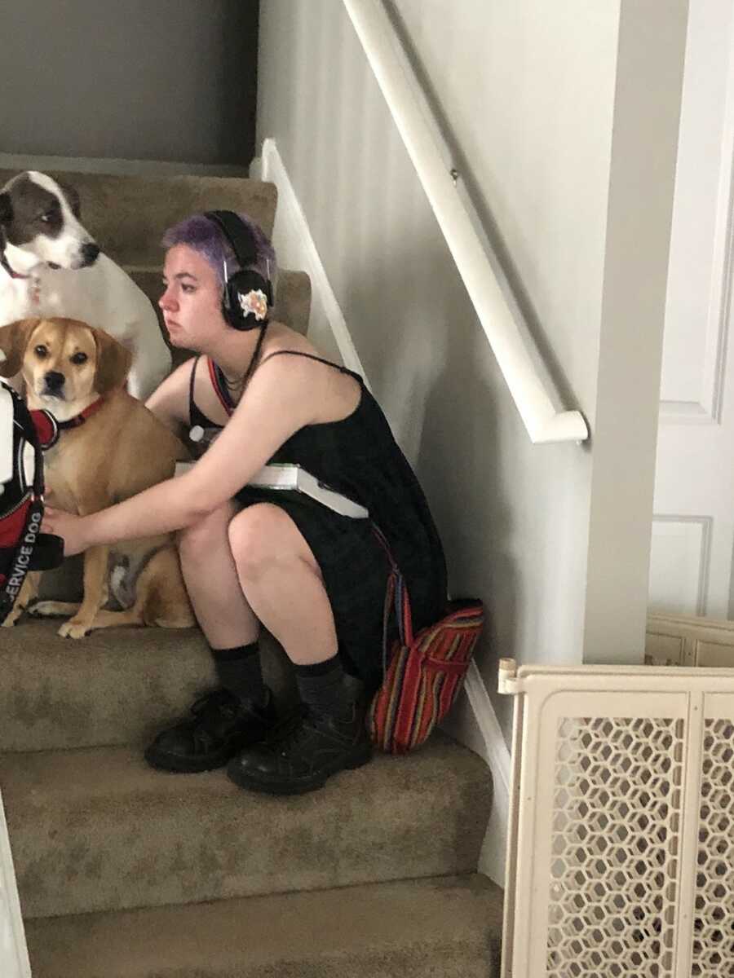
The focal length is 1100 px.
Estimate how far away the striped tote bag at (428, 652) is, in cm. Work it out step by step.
Edges: (382, 533), (377, 749)
True span ≈ 33.6 cm
Span in pixels = √((382 − 377)² + (749 − 533)²) = 216 px
Distance from the camera = focal length × true span ÷ span in pixels = 1100 × 33.6 ÷ 216 = 171.1 cm
